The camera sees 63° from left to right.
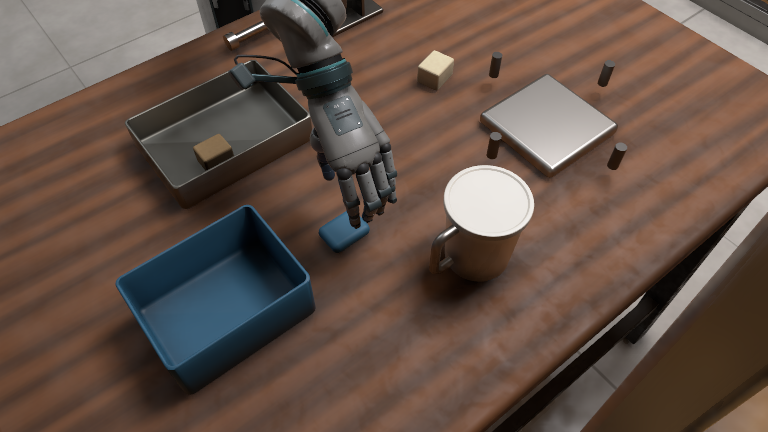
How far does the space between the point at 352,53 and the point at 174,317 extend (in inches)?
20.99

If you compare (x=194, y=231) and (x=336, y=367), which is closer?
(x=336, y=367)

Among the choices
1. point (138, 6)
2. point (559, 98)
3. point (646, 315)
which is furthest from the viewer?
point (138, 6)

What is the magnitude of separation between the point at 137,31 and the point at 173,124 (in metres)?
1.611

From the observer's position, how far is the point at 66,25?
235.5 centimetres

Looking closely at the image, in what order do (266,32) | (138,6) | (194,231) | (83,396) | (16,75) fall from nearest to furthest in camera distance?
(83,396)
(194,231)
(266,32)
(16,75)
(138,6)

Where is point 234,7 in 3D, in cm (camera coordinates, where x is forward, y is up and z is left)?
(156.4, 52.5, 37.7)

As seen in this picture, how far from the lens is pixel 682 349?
0.760ft

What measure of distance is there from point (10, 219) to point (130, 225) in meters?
0.167

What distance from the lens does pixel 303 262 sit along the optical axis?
811 mm

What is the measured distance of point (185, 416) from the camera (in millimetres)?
694

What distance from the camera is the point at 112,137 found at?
3.082 ft

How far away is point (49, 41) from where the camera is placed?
230.1 cm

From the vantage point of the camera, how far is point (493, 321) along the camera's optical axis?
76.1 cm

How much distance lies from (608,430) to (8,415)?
26.26 inches

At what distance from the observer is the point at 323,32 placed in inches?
26.16

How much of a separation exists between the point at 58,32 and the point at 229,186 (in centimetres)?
187.6

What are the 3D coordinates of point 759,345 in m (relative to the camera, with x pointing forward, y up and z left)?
(0.200, -0.042, -0.121)

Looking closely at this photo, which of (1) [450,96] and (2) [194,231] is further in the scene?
(1) [450,96]

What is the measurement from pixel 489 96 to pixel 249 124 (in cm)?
37.9

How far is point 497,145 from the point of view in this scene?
2.823ft

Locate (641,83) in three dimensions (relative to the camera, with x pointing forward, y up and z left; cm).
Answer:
(100.6, 21.5, -41.7)

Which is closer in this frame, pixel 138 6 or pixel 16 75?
pixel 16 75
